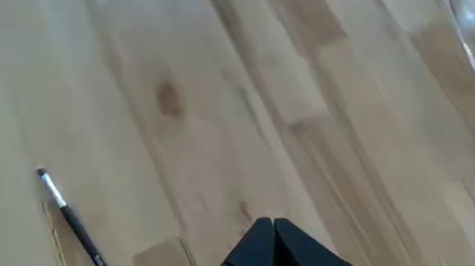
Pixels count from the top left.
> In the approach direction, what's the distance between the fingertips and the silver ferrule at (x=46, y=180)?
14.2 cm along the approach axis.
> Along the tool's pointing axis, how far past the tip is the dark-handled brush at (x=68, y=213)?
About 12.8 cm.
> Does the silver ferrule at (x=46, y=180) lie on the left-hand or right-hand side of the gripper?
The answer is left.
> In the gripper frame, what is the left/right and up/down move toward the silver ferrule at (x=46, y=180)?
Shift 15.7 cm to the left and 4.1 cm down.
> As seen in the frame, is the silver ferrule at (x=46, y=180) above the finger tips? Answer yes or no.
Yes.
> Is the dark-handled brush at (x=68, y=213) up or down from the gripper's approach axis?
It's down.
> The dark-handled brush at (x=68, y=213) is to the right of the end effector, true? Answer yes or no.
no
